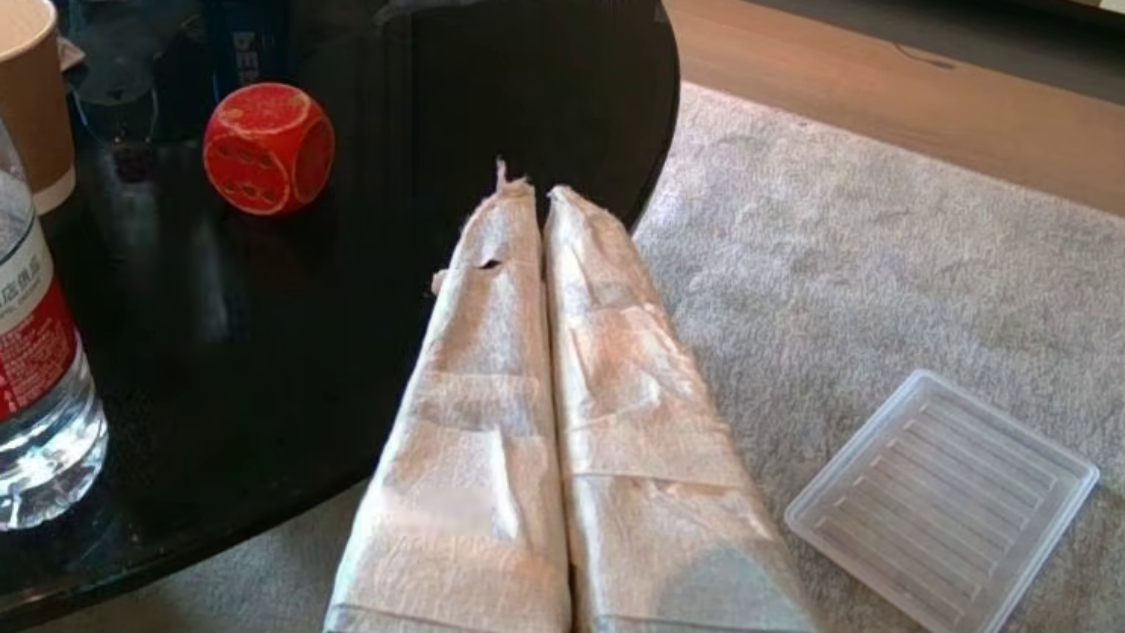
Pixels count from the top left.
[INFO] width across the red die at <265, 147>: 6.5 cm
